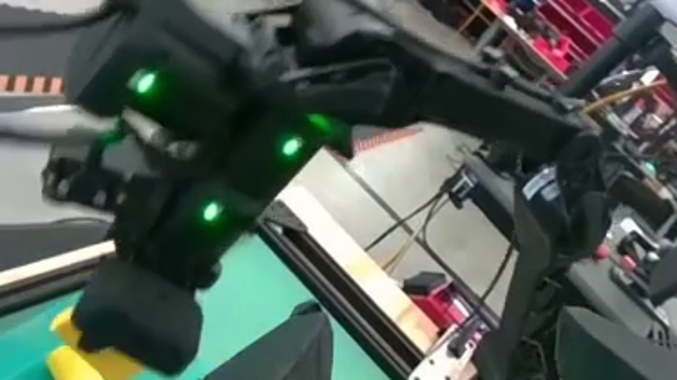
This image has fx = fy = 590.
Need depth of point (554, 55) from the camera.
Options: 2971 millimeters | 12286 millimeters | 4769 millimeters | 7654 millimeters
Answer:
4769 millimeters
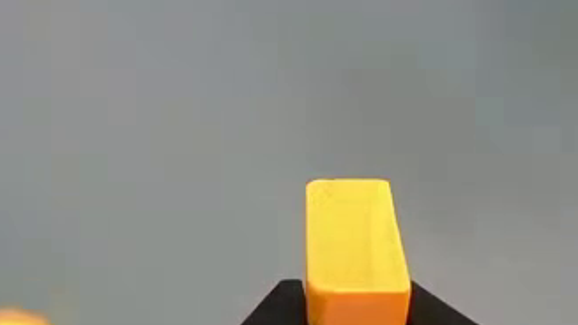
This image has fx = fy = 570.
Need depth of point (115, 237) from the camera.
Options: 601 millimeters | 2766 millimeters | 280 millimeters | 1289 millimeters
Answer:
280 millimeters
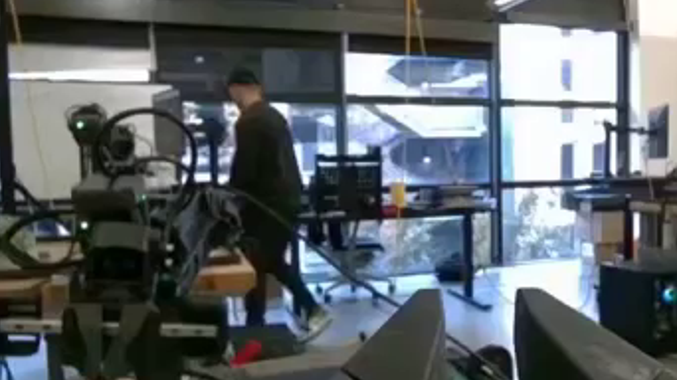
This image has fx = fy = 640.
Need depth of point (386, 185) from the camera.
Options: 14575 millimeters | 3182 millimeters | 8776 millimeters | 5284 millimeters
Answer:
5284 millimeters
